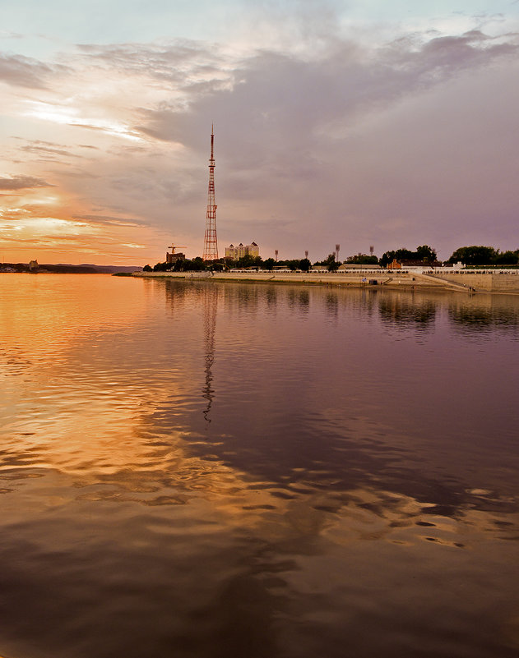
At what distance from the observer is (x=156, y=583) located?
680 cm

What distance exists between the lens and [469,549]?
7746mm

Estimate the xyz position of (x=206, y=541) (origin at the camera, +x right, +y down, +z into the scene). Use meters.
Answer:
(-0.90, 3.60, 7.82)

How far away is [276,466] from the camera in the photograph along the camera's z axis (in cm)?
1111

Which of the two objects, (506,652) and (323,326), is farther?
(323,326)

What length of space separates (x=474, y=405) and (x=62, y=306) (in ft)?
170

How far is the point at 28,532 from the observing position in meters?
7.99

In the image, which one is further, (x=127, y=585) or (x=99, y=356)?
(x=99, y=356)

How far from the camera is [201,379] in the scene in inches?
784

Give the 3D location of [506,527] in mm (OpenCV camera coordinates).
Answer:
(4507, 3636, 8461)

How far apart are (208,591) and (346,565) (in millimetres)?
2187

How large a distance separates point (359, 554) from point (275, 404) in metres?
9.04

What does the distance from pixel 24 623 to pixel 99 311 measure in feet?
156

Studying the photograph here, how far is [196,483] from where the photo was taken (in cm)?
1001

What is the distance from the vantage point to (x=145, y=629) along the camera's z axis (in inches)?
235

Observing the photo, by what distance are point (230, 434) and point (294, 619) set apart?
723cm

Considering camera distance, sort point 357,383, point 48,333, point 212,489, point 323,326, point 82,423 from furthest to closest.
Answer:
point 323,326 > point 48,333 > point 357,383 > point 82,423 > point 212,489

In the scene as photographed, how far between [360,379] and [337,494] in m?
11.5

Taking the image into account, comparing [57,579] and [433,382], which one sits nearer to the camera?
[57,579]

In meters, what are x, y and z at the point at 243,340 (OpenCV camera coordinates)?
(-1.11, 0.78, 31.30)

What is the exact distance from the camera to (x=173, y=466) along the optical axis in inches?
431

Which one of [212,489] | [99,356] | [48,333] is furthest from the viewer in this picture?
[48,333]

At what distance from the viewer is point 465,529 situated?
330 inches
